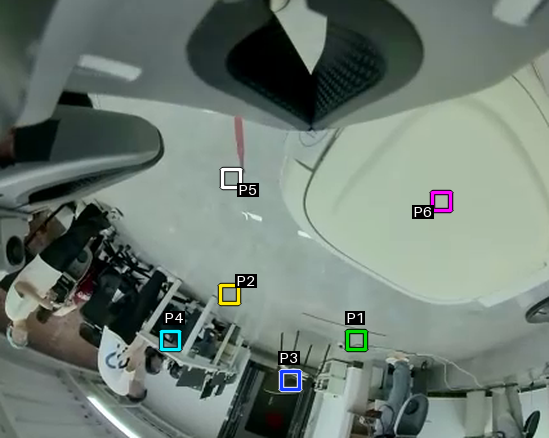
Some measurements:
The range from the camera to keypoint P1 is 1.5 m.
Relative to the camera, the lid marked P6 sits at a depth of 0.1 m.
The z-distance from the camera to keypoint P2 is 1.8 m.
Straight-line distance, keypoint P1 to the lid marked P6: 1.9 m.
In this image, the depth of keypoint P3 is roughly 1.7 m.
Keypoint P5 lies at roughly 0.7 m from the camera.
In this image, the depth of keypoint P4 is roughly 2.2 m.
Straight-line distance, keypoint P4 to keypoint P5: 2.6 m.
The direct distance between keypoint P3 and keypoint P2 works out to 1.1 m.
